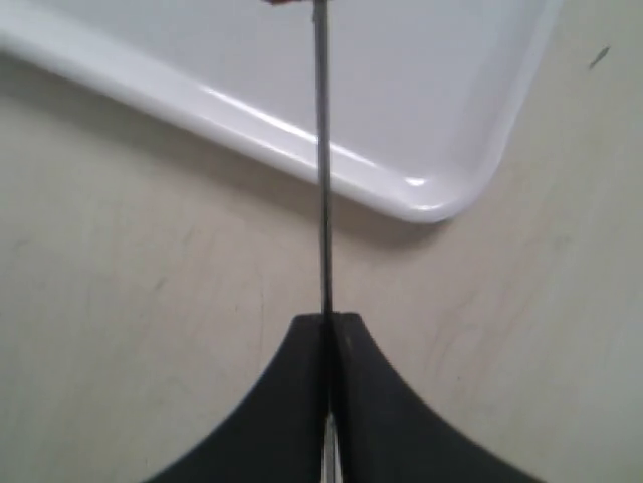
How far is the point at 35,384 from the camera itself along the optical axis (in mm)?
169

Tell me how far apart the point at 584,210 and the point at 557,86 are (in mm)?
55

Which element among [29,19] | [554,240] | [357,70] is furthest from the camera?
[554,240]

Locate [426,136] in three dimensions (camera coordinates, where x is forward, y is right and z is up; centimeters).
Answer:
(19.7, 4.3, 3.3)

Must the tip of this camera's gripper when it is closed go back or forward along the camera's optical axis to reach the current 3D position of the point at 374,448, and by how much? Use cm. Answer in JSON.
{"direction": "back", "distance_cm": 5.5}

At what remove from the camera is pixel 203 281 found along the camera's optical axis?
0.590ft

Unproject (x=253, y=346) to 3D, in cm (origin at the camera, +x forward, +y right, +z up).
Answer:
(18.7, -2.5, -4.8)

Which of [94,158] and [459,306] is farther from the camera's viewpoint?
[459,306]

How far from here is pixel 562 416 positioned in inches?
8.88

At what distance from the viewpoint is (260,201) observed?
18.3 centimetres

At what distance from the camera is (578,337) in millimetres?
224

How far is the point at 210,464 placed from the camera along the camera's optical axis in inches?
2.44

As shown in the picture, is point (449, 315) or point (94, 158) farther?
point (449, 315)

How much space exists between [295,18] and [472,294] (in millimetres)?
130

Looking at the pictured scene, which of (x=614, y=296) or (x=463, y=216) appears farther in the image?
(x=614, y=296)

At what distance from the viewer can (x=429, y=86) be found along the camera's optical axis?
0.643 ft

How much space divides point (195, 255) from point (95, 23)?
83 mm

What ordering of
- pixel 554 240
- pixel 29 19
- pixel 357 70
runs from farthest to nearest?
pixel 554 240
pixel 357 70
pixel 29 19

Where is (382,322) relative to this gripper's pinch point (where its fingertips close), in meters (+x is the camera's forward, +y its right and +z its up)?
(0.080, 0.024, -0.010)

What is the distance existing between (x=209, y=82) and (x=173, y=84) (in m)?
0.012

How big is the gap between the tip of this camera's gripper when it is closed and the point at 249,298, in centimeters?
7.1

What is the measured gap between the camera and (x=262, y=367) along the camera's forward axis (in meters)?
0.188

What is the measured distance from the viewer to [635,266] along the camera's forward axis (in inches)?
8.99

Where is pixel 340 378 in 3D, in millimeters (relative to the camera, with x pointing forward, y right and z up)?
(91, 4, -29)

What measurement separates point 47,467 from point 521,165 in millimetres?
212

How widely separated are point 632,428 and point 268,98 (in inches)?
8.94

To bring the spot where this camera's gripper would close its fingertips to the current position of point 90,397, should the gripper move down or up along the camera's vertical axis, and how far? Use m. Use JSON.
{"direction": "down", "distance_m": 0.030}
